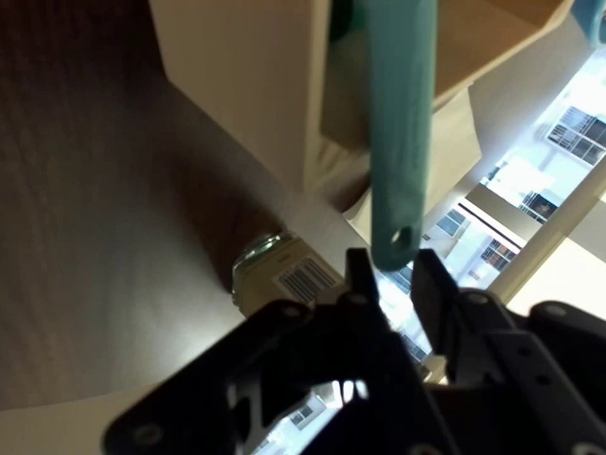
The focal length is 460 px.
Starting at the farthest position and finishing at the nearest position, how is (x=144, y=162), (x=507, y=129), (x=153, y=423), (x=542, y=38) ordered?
(x=507, y=129) > (x=542, y=38) > (x=144, y=162) > (x=153, y=423)

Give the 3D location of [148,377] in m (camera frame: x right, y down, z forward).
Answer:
(-0.088, 0.086, 0.266)

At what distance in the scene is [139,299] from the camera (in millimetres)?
208

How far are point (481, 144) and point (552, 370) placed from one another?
385 millimetres

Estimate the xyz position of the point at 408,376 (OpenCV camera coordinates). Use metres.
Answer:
(0.020, 0.029, 0.089)

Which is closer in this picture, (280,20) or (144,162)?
(280,20)

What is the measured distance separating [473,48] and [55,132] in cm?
12.1

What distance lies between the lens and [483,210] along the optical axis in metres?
0.906

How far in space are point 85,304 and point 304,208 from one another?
4.96 inches

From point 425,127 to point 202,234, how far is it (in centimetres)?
12.8

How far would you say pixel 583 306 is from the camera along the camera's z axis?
2.399 ft

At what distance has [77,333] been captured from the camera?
0.631 feet

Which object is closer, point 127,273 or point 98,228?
point 98,228

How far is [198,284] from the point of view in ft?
0.773

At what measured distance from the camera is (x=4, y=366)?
0.574 feet

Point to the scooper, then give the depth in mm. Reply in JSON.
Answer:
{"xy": [401, 126], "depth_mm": 107}

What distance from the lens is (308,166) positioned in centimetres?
10.7

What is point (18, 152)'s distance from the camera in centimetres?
12.4
